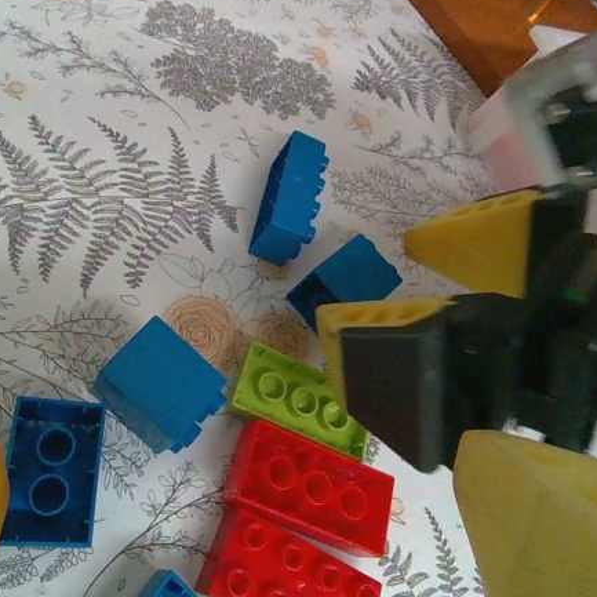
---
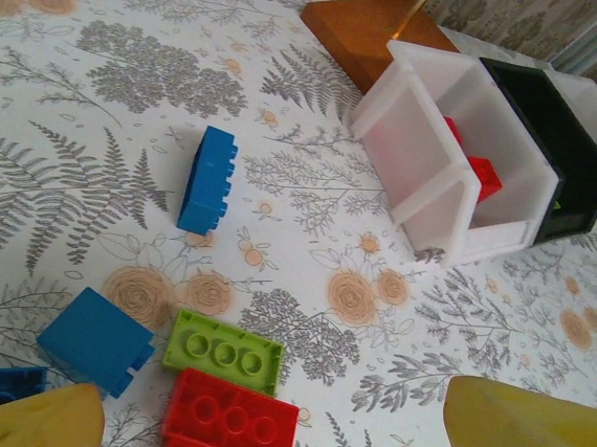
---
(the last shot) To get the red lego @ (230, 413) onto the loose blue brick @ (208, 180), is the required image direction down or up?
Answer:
up
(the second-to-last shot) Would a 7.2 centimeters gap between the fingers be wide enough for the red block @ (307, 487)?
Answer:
yes
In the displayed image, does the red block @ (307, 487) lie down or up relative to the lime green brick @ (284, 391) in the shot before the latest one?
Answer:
down
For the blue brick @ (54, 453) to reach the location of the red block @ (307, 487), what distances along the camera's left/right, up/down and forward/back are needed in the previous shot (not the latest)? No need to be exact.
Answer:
right 9 centimeters, down 2 centimeters, forward 2 centimeters
